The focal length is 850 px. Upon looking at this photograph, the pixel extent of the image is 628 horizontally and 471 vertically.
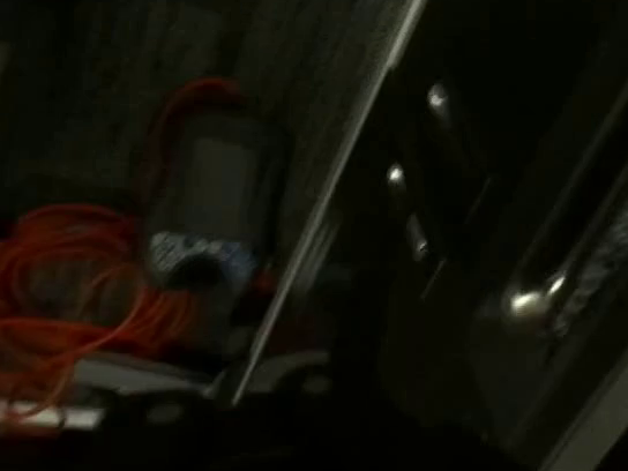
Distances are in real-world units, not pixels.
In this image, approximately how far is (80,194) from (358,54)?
0.42 m

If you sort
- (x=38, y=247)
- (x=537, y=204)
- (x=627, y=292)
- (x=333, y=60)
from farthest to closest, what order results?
(x=38, y=247) > (x=333, y=60) > (x=537, y=204) > (x=627, y=292)

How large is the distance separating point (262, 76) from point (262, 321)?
0.35 meters

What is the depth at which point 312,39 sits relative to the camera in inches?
43.74

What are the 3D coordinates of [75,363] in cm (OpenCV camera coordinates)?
(-32.3, 17.5, 127.1)

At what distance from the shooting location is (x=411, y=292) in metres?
0.79

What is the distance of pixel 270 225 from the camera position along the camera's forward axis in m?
1.24

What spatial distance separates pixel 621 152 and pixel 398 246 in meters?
0.59

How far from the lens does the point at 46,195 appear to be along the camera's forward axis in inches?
48.10

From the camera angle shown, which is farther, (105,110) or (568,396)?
(105,110)

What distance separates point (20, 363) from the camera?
1.33 meters

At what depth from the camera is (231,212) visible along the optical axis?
1.19 meters

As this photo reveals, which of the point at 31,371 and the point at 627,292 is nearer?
the point at 627,292

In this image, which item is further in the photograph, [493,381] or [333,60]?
[333,60]

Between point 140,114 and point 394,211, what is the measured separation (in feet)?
1.46

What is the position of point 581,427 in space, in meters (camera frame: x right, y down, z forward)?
(0.085, 0.062, 0.263)

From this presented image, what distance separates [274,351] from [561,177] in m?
0.99

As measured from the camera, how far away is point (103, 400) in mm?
1345

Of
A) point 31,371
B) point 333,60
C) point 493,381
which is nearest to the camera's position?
point 493,381

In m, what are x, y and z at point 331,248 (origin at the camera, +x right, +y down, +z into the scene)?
(0.024, 0.016, 1.079)

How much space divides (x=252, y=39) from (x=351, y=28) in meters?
0.13

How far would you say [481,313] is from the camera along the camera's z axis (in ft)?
0.98

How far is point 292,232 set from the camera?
128.8 cm
